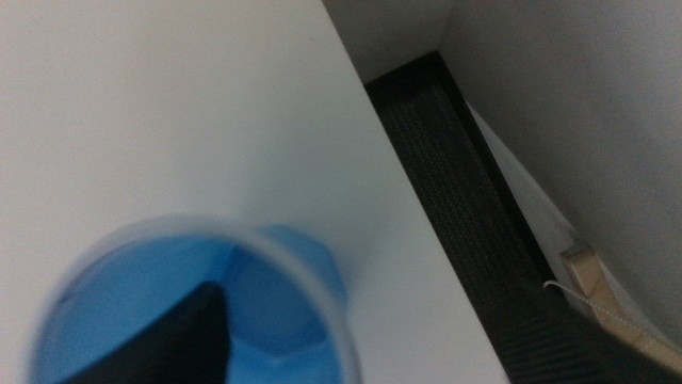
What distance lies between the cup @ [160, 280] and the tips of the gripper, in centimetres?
around 9.8 cm
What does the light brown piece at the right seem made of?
It looks like wood.
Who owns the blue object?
The photo can't tell me that.
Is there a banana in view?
No, there isn't.
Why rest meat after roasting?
So it keeps its juices when cut.
